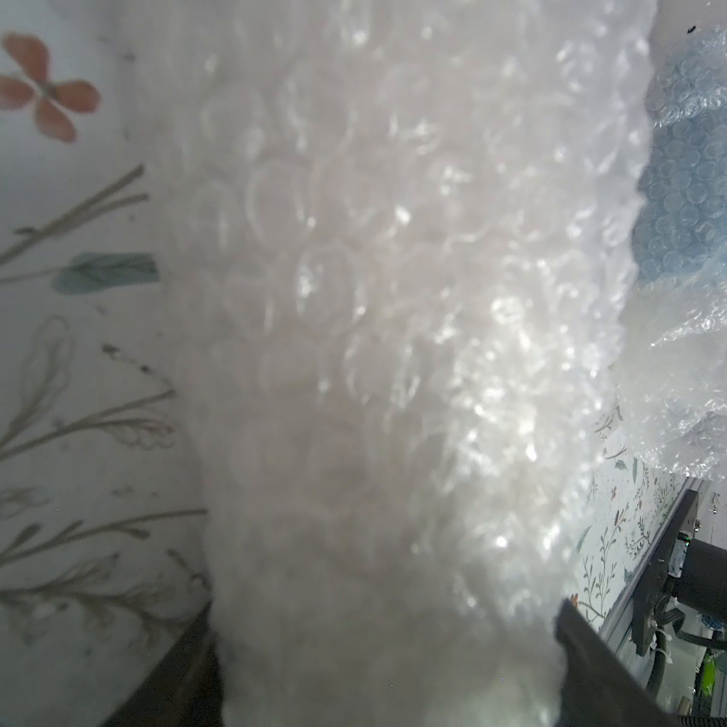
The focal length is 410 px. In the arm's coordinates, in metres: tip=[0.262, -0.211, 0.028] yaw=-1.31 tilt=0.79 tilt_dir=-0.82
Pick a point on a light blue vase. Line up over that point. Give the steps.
Light blue vase: at (693, 188)
Where the gripper would land: (337, 540)
Error right in the image ~ 0.204 m
Error up in the image ~ 0.117 m
Image right, in the arm's axes = (cos(yaw), sin(yaw)) = (cos(-1.31), sin(-1.31)) = (0.258, -0.966)
Image up, in the arm's axes = (-sin(yaw), cos(yaw)) = (0.966, 0.258)
Move = error right * image right + error up * image up = 0.204 * (0.258, -0.966) + 0.117 * (0.966, 0.258) = (0.166, -0.167) m
Goal = tip + move = (0.262, -0.211) + (0.166, -0.167) = (0.428, -0.378) m
Distance to move = sqrt(0.166**2 + (-0.167)**2) = 0.235 m
Lined up already (within 0.02 m)? 0.235 >= 0.02, so no
